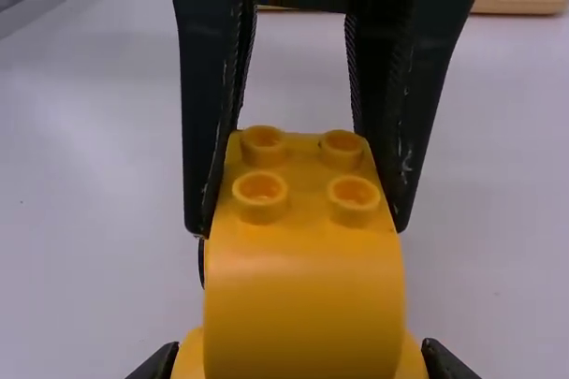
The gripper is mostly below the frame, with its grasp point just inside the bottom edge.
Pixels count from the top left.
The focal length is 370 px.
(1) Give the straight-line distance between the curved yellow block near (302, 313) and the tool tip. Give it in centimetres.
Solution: 4.1 cm
